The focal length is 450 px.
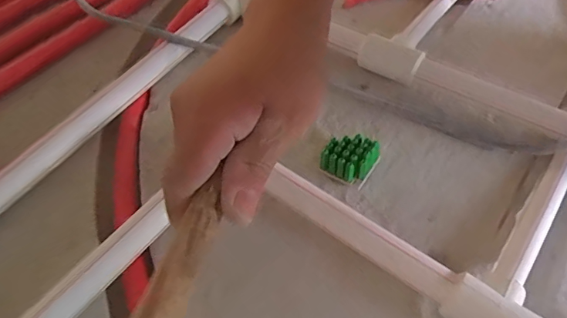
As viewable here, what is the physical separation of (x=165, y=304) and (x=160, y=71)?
1.026ft

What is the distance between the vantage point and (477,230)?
1.192ft

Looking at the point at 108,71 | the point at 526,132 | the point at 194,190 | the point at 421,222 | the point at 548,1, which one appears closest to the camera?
the point at 194,190

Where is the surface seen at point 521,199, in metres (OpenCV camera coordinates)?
(0.203, 0.034, 0.383)

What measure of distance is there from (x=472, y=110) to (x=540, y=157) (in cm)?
7.5

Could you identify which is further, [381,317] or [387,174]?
[387,174]

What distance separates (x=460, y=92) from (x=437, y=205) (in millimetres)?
141

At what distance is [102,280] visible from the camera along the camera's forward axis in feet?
1.036

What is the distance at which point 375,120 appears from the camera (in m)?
0.431

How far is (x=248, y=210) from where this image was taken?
0.799 feet

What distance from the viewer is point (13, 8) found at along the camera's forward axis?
1.686ft

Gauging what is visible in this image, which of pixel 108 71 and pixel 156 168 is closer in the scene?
pixel 156 168

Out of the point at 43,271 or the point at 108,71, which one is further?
the point at 108,71

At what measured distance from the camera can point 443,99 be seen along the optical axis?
450 millimetres

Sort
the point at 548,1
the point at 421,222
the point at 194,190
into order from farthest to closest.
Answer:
the point at 548,1 > the point at 421,222 > the point at 194,190

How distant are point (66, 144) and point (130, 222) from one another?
0.112 meters

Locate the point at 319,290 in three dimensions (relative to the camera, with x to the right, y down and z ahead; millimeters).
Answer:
(27, 98, 330)

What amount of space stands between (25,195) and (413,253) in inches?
12.47

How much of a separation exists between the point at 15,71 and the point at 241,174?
35.7 centimetres

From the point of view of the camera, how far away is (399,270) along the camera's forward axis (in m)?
0.336

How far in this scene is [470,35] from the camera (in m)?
0.512

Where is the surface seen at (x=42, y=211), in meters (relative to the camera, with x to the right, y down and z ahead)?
(-0.202, 0.044, 0.374)

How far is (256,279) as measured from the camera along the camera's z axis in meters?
0.330
